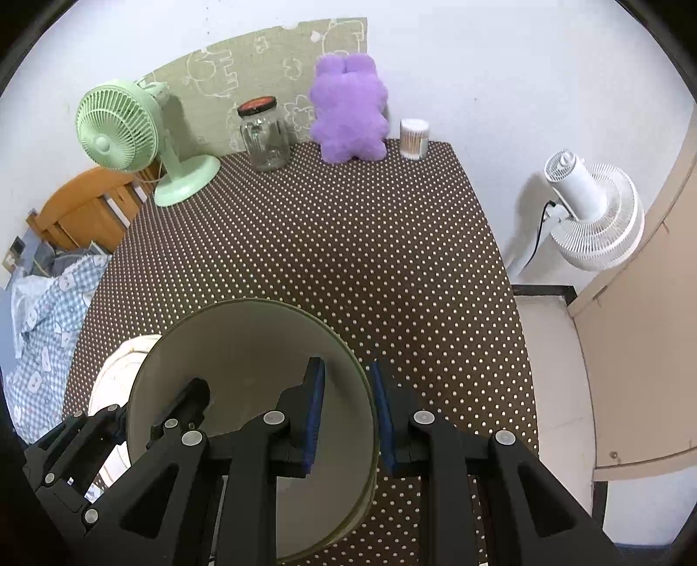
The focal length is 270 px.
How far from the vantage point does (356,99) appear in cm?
36.1

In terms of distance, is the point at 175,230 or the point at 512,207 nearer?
the point at 175,230

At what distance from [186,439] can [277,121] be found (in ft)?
1.563

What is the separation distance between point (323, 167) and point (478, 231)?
0.959 ft

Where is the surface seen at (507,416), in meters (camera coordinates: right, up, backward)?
(0.166, -0.122, -0.222)

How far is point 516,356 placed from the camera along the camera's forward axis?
254 mm

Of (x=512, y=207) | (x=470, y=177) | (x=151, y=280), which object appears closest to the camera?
(x=151, y=280)

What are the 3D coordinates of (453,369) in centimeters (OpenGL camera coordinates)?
(10.9, -7.3, -25.5)

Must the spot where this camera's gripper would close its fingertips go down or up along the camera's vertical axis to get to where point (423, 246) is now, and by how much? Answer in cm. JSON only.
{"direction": "up", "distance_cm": 10.5}

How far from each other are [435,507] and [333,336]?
0.080 m

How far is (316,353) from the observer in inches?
4.66

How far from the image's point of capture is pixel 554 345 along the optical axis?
0.942 m

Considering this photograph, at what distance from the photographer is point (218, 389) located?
0.449 ft

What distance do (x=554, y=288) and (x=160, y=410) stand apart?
1427 millimetres

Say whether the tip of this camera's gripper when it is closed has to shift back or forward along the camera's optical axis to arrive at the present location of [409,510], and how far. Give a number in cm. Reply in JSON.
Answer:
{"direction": "forward", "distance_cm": 5.8}

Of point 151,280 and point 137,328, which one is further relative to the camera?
point 151,280

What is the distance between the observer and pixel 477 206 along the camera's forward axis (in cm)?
37.6

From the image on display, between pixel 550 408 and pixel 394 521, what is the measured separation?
3.471ft

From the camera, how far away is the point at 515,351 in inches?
10.10

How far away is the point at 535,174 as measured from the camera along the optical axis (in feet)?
1.748

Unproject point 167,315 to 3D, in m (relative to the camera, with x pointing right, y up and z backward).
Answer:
(-0.248, -0.024, -0.311)

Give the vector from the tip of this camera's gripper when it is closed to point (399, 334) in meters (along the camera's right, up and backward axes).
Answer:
(0.055, -0.002, -0.151)

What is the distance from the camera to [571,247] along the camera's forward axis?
1.436 ft

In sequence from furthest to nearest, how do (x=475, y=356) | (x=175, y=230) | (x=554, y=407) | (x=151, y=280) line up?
(x=554, y=407) → (x=175, y=230) → (x=151, y=280) → (x=475, y=356)

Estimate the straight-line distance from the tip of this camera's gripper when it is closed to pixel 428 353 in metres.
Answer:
0.163

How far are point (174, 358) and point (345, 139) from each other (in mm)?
427

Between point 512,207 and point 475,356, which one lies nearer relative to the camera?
point 475,356
